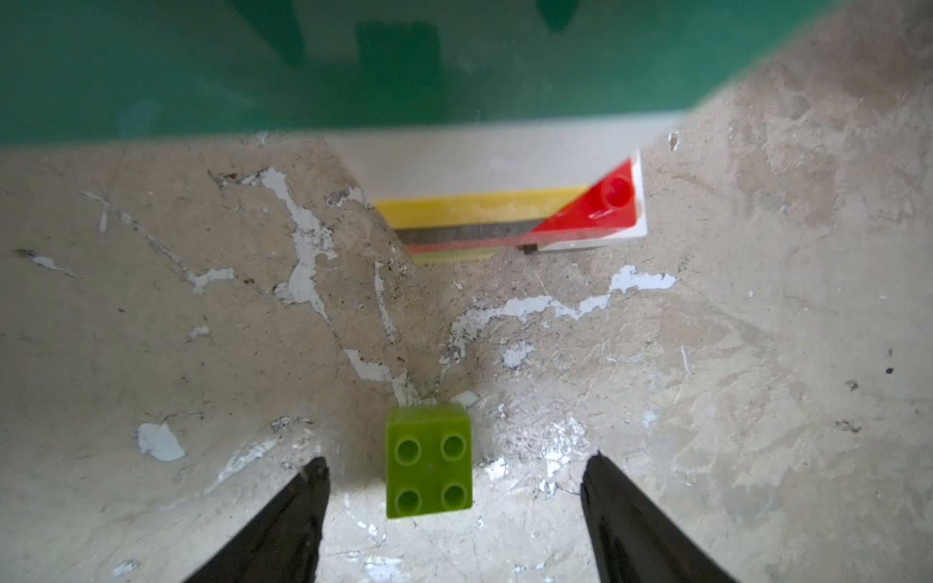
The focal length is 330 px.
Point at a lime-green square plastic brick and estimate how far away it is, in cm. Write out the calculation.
Position in the image: (429, 468)
Endpoints: (386, 461), (470, 459)
Span in pixels = sqrt((470 - 386)^2 + (461 - 459)^2) = 84 px
Physical span ≈ 3.0 cm
Depth = focal length * physical span / span in pixels = 330 * 3.0 / 84 = 11.8 cm
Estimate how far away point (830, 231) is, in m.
0.182
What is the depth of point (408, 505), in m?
0.116
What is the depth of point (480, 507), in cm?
14.2
